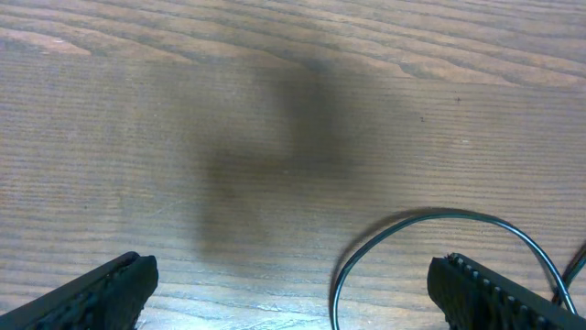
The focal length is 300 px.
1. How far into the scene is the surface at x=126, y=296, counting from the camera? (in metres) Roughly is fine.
0.08
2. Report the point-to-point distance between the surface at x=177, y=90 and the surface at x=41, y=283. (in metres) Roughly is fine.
0.15
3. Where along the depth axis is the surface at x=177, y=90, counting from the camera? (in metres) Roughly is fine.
0.22
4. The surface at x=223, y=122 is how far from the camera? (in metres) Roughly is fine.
0.22
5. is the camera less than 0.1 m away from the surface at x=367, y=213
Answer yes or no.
no
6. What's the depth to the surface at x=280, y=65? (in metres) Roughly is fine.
0.23
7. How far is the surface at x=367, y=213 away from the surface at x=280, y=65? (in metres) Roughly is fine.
0.13
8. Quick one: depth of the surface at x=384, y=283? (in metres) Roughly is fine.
0.20
